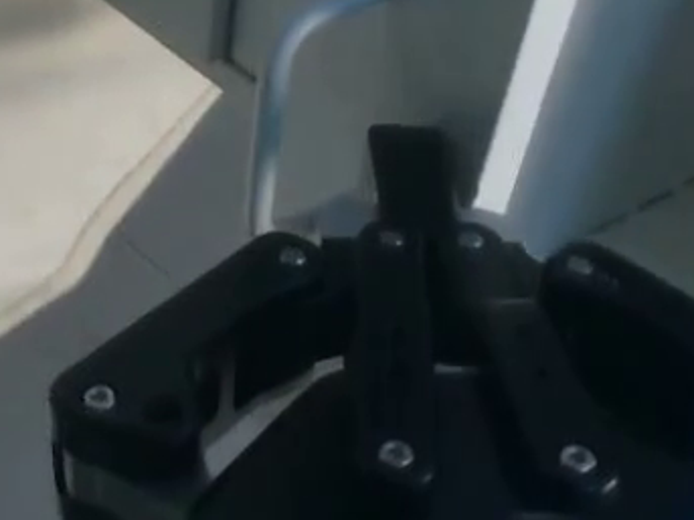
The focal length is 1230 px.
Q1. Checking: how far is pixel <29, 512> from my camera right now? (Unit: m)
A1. 1.307

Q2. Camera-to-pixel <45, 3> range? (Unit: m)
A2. 0.564

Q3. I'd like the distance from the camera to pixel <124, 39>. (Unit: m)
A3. 0.622

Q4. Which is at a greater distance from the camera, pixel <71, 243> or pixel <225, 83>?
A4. pixel <71, 243>

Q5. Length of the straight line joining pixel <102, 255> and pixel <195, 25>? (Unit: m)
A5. 0.953

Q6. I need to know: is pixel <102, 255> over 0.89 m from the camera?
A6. Yep

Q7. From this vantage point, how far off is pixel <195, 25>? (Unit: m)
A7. 0.516

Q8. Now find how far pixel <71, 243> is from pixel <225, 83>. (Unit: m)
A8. 0.197

